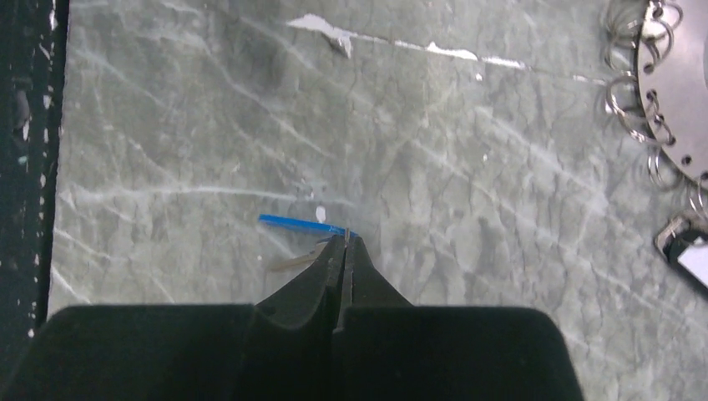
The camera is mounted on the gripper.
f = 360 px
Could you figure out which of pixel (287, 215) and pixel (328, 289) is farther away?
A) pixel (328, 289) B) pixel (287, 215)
B) pixel (287, 215)
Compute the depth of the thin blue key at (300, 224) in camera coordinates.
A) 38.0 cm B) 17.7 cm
B) 17.7 cm
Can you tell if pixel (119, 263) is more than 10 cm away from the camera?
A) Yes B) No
A) Yes
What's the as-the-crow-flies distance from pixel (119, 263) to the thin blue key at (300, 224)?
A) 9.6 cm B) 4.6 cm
A) 9.6 cm
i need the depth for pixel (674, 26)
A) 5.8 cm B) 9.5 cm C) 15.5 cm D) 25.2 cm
C) 15.5 cm
